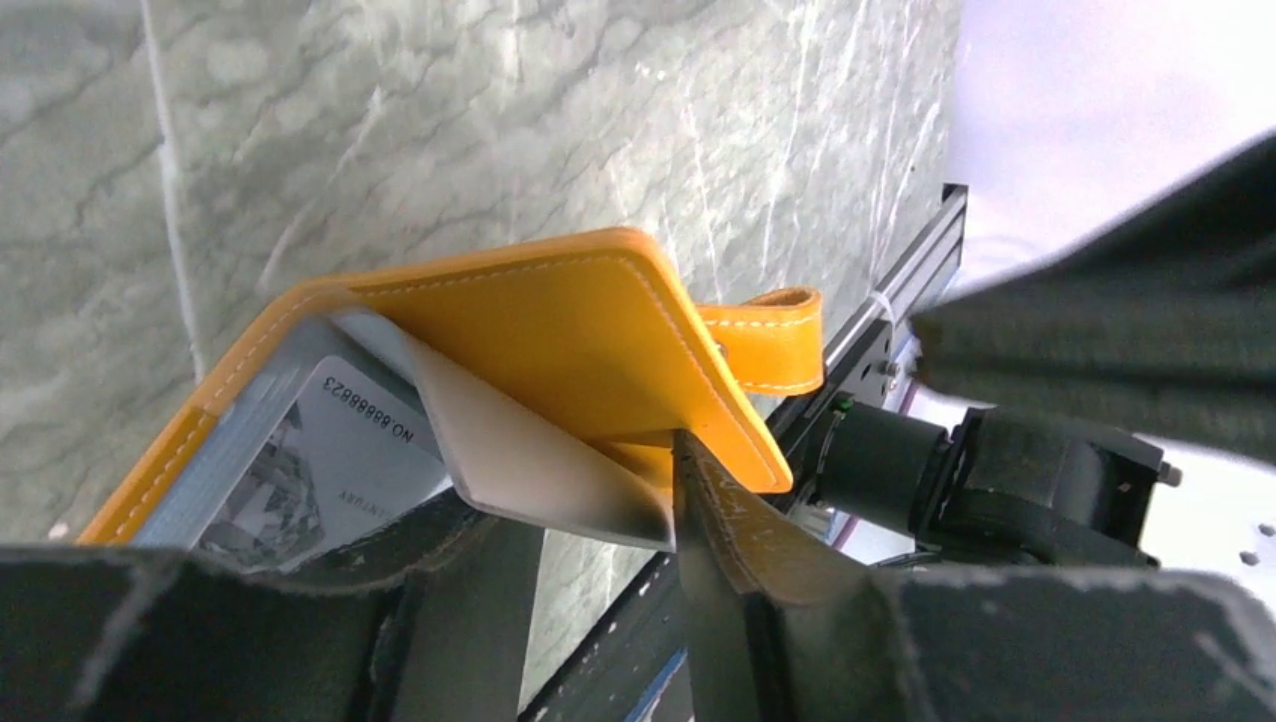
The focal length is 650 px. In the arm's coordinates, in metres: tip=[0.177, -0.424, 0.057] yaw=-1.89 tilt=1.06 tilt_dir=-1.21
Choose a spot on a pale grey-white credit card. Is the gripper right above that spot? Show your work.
Pale grey-white credit card: pixel (348, 467)
Where the gripper would land: (609, 441)
Error right in the image ≈ -0.053 m
Error up in the image ≈ 0.009 m (measured parallel to the ground, though from here the point appears below the landing spot)
Image right, in the arm's axes = (cos(yaw), sin(yaw)) = (cos(-1.89), sin(-1.89)) = (-0.314, -0.949)
Image up, in the arm's axes = (-sin(yaw), cos(yaw)) = (0.949, -0.314)
Move = error right * image right + error up * image up = -0.053 * (-0.314, -0.949) + 0.009 * (0.949, -0.314) = (0.025, 0.047) m
Goal = tip + move = (0.177, -0.424) + (0.025, 0.047) = (0.202, -0.377) m
Length of the move = sqrt(0.025^2 + 0.047^2) = 0.053 m
Lined up (within 0.02 m)? 0.053 >= 0.02, so no
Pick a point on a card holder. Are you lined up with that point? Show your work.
Card holder: pixel (555, 324)
Where the gripper would land: (609, 441)
Error right in the image ≈ -0.033 m
Error up in the image ≈ 0.036 m
Image right, in the arm's axes = (cos(yaw), sin(yaw)) = (cos(-1.89), sin(-1.89)) = (-0.314, -0.949)
Image up, in the arm's axes = (-sin(yaw), cos(yaw)) = (0.949, -0.314)
Move = error right * image right + error up * image up = -0.033 * (-0.314, -0.949) + 0.036 * (0.949, -0.314) = (0.045, 0.020) m
Goal = tip + move = (0.177, -0.424) + (0.045, 0.020) = (0.222, -0.404) m
Length of the move = sqrt(0.045^2 + 0.020^2) = 0.049 m
Lined up (within 0.02 m)? 0.049 >= 0.02, so no
